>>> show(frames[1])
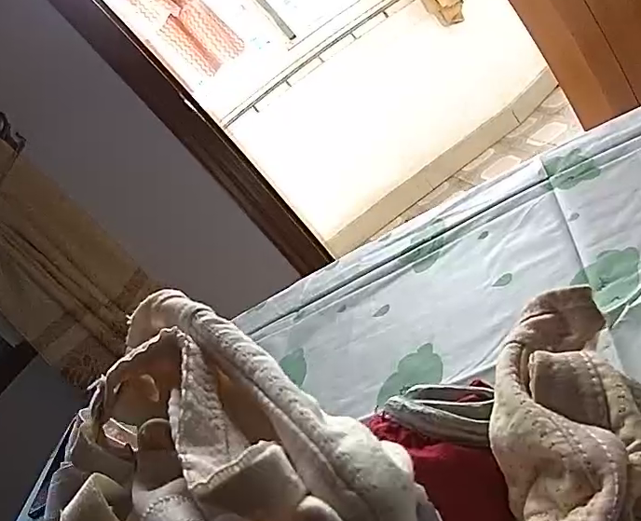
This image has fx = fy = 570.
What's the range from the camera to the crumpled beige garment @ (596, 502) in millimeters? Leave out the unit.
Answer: 112
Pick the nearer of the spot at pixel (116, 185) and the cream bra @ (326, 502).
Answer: cream bra @ (326, 502)
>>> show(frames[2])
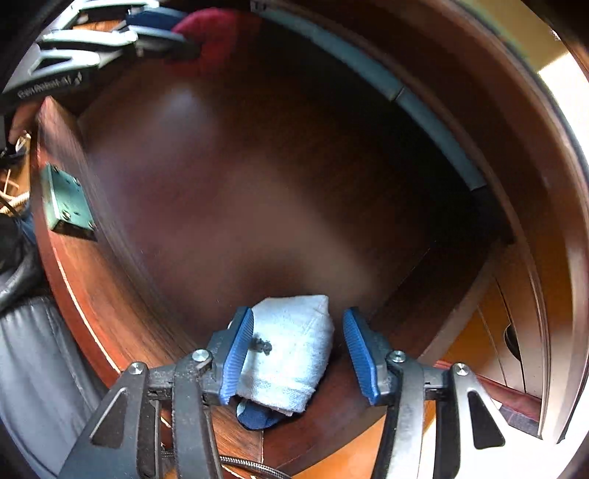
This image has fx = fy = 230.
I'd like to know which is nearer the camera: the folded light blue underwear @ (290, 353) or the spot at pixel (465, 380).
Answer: spot at pixel (465, 380)
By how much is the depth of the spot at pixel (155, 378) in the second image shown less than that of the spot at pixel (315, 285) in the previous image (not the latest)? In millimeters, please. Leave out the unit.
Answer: 458
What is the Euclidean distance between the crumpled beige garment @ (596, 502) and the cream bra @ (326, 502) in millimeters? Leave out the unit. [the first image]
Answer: 67
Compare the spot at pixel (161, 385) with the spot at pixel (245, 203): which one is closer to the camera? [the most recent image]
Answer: spot at pixel (161, 385)
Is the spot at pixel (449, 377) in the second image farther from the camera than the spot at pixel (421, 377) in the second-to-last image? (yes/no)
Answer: No.
